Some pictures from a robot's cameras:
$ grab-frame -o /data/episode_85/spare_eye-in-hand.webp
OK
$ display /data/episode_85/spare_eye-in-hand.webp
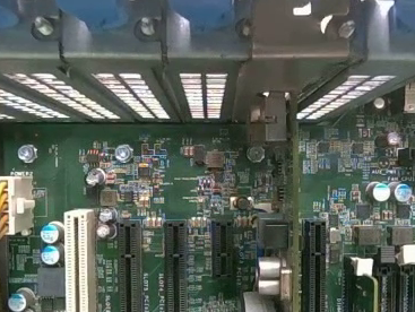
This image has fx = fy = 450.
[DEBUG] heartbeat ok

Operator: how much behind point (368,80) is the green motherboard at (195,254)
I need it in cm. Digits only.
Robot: 8.5
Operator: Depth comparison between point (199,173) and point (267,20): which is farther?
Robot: point (199,173)
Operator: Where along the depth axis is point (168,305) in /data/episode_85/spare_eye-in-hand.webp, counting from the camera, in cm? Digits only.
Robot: 19.6
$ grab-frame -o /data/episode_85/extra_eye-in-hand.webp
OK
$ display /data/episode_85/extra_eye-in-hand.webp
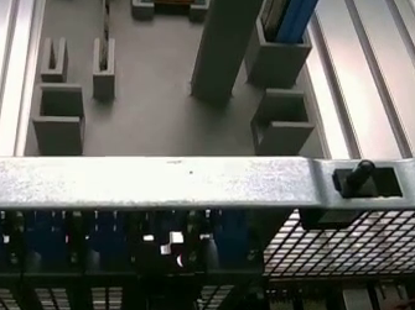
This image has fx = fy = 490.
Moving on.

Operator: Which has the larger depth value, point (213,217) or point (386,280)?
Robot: point (386,280)
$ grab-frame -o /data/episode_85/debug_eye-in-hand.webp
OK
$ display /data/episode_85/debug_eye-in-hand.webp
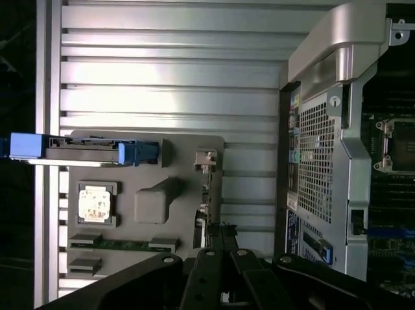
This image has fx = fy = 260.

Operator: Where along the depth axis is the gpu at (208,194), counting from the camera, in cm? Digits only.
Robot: 28.8
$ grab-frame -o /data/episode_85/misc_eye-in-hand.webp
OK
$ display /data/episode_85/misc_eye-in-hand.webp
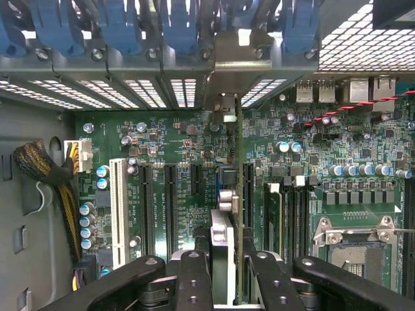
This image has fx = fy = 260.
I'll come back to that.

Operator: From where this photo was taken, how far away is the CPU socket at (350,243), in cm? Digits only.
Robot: 21.6
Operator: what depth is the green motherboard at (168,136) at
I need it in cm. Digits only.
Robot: 20.6
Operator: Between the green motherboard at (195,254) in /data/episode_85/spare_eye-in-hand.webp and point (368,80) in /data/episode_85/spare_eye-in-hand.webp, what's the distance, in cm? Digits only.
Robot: 11.6
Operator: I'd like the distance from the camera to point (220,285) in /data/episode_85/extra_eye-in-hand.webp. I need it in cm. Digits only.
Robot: 18.4
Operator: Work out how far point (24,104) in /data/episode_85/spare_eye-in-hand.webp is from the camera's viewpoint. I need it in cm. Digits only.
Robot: 15.3
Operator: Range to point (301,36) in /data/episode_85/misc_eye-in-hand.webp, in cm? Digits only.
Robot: 8.8
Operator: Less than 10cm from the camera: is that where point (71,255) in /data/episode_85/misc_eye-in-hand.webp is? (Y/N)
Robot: N
